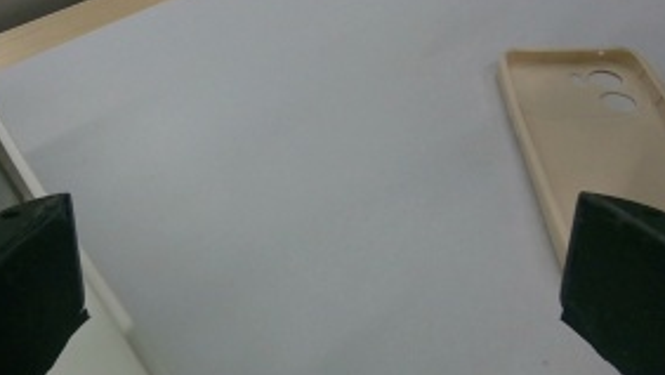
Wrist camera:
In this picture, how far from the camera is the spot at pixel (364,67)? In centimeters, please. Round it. 34 cm
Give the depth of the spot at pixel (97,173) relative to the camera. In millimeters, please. 268 mm
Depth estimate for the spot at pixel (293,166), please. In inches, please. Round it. 11 in
